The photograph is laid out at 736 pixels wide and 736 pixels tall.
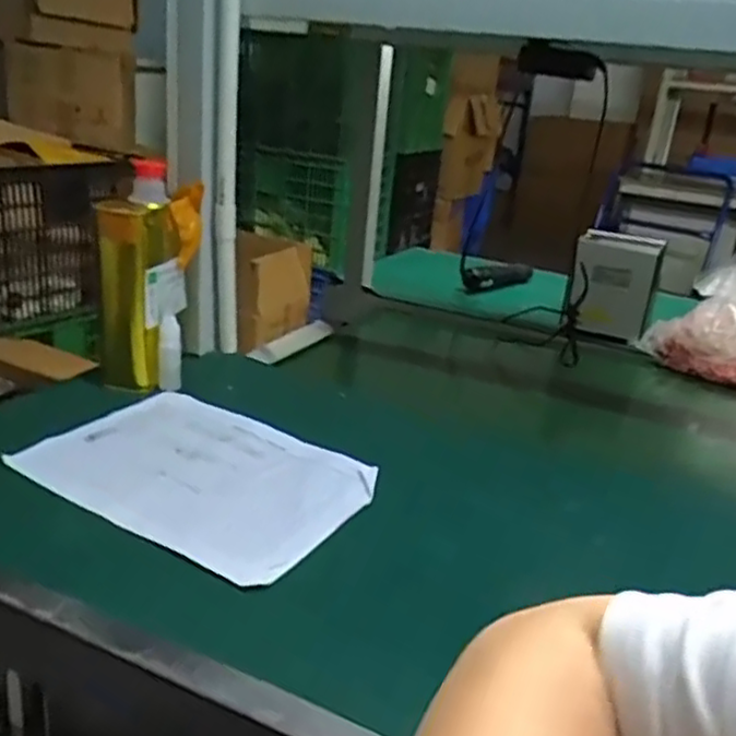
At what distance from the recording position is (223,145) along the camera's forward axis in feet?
2.710

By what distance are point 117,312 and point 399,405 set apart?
1.331 ft

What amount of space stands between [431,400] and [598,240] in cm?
36.1

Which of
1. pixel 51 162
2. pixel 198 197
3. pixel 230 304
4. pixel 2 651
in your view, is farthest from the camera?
pixel 51 162

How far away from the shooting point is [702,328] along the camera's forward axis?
1.054 metres

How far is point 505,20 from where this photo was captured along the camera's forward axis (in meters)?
0.681

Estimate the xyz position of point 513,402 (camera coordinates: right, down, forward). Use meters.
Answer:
(0.190, 0.045, 0.977)

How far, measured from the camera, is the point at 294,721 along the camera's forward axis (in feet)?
1.114

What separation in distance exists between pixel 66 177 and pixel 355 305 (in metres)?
0.989

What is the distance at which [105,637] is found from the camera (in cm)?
37.6

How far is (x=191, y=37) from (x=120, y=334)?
0.323 metres

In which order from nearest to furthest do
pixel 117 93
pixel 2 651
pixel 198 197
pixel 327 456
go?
pixel 2 651 → pixel 327 456 → pixel 198 197 → pixel 117 93

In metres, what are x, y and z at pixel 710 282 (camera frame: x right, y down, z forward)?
(0.515, -0.129, 1.128)

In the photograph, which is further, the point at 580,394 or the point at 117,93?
the point at 117,93

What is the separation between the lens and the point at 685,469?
2.995ft

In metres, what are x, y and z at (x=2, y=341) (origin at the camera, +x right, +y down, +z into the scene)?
(-0.882, -0.065, 1.809)

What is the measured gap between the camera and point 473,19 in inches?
28.51

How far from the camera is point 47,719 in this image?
0.404m

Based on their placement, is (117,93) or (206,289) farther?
(117,93)

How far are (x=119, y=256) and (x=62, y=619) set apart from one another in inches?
18.86

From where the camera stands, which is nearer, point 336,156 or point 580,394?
point 580,394

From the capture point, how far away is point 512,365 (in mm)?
1000

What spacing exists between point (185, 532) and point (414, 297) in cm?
73.2
